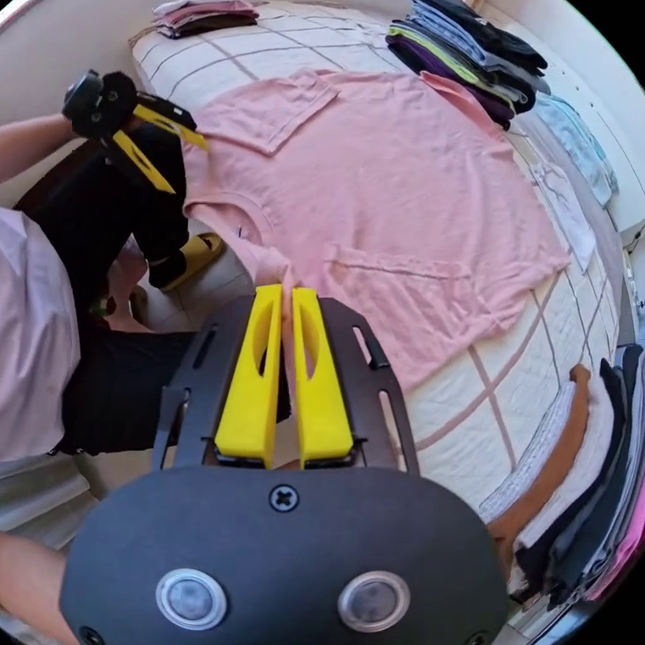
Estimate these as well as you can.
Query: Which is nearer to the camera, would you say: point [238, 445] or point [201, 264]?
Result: Point [238, 445].
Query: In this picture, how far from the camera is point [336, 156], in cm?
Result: Around 25.7 centimeters.
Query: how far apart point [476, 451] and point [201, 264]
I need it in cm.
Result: Around 84.2 centimeters.
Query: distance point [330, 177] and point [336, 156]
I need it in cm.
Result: Around 3.8 centimeters.
